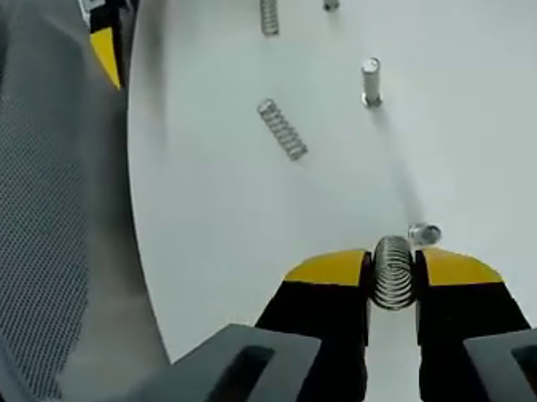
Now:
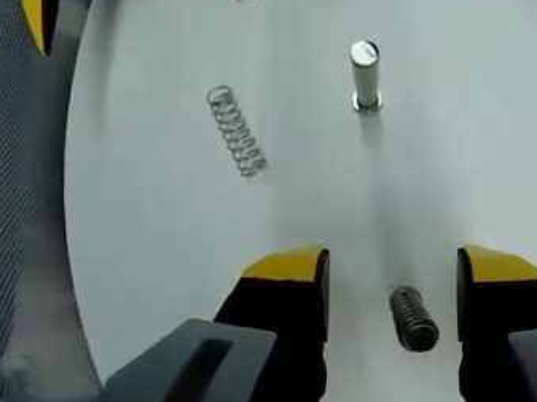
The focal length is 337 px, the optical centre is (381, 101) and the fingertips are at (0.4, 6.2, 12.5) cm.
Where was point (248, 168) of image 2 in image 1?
[294, 154]
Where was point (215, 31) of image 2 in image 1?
[253, 61]
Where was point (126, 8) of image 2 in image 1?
[170, 52]
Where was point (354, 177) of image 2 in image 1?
[372, 158]
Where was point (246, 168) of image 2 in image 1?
[292, 154]
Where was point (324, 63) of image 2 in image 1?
[338, 76]
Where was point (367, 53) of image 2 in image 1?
[372, 65]
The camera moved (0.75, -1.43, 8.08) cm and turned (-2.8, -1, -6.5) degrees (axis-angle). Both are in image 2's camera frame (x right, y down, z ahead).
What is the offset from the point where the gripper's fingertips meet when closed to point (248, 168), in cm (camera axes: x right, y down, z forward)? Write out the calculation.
In image 1: (294, 154)
Lens distortion: too large to triangulate
Depth by eye ≈ 17.4 cm
Right of the camera ≈ -7.4 cm
Down from the camera ≈ 3.7 cm
Offset = (right, down, depth) - fingertips = (-7.4, 3.7, 17.4) - (0.4, 6.2, 12.5) = (-7.8, -2.5, 4.9) cm
Between the fingers? no
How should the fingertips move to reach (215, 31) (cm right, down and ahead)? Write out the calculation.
In image 1: (253, 61)
Lens distortion: too large to triangulate
Depth by eye ≈ 20.3 cm
Right of the camera ≈ -11.1 cm
Down from the camera ≈ -4.7 cm
Offset = (right, down, depth) - fingertips = (-11.1, -4.7, 20.3) - (0.4, 6.2, 12.5) = (-11.5, -10.9, 7.8) cm
Between the fingers? no
